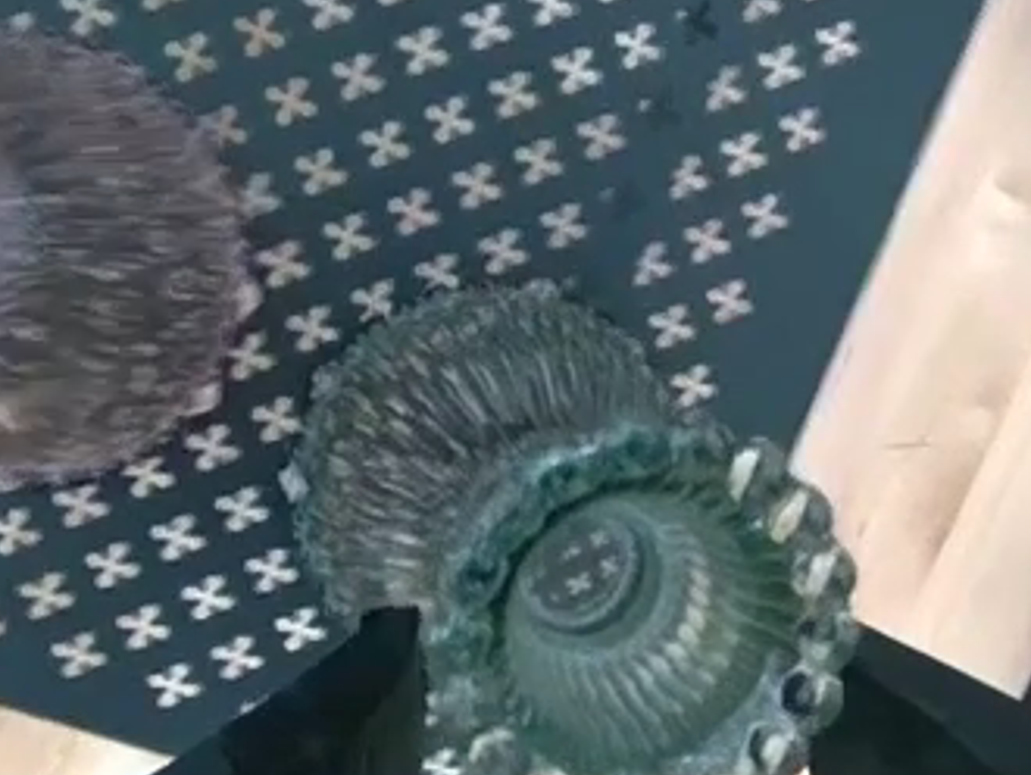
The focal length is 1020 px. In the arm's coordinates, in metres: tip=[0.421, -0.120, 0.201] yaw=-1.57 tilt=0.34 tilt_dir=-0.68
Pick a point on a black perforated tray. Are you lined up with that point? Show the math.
Black perforated tray: pixel (457, 107)
Going straight down, the gripper lands at: (620, 664)
Error right in the picture ≈ -0.008 m
Error up in the picture ≈ 0.076 m
Picture right, in the arm's axes = (cos(yaw), sin(yaw)) = (cos(-1.57), sin(-1.57)) = (0.001, -1.000)
Picture up, in the arm's axes = (-sin(yaw), cos(yaw)) = (1.000, 0.001)
Move = error right × picture right + error up × picture up = -0.008 × (0.001, -1.000) + 0.076 × (1.000, 0.001) = (0.076, 0.008) m
Target = tip + move = (0.421, -0.120) + (0.076, 0.008) = (0.497, -0.112) m
Length of the move = √(0.076² + 0.008²) = 0.076 m
Lined up (within 0.02 m)? 0.076 ≥ 0.02, so no
